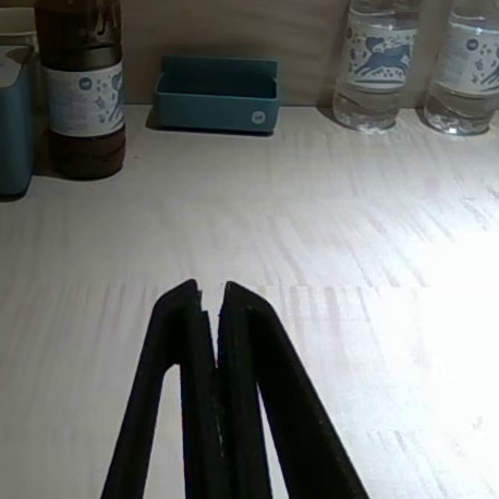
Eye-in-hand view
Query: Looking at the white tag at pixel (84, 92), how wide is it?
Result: Approx. 0.057 meters.
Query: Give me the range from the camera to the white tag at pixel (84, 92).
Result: Approx. 0.533 meters.
